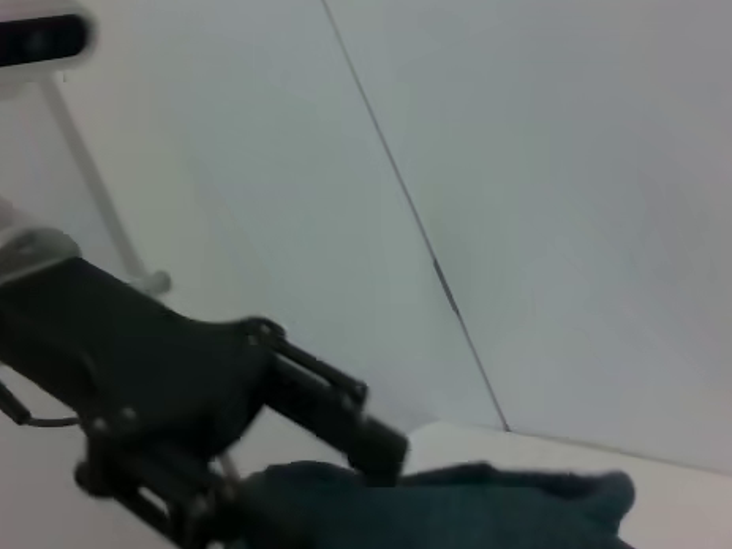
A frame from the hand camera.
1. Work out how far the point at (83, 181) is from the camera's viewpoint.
About 1400 mm.
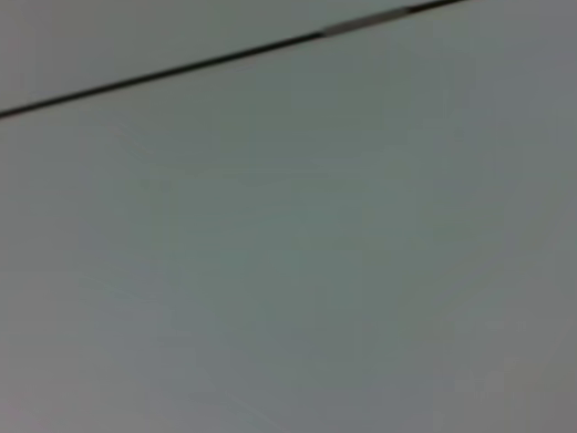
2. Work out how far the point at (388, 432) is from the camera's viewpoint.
About 401 mm.
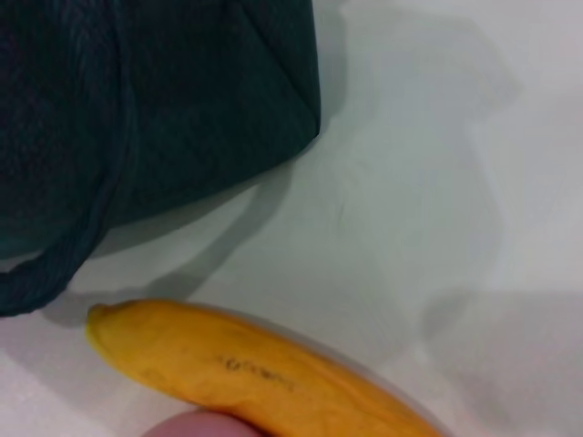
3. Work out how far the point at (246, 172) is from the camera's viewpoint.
About 234 mm.
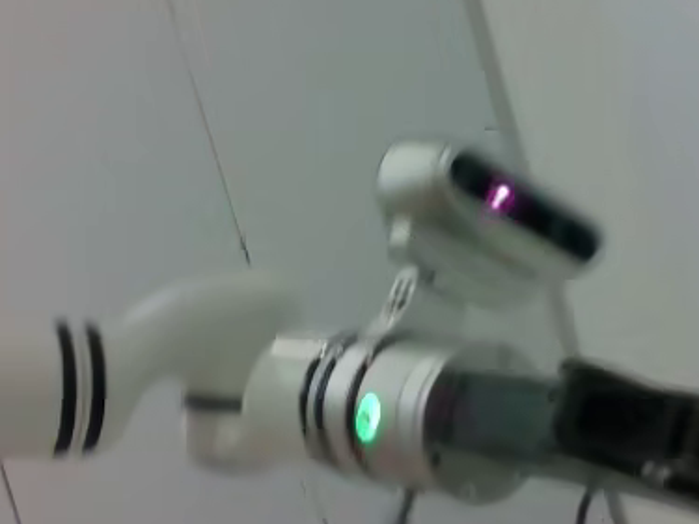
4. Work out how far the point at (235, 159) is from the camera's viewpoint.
About 1480 mm.
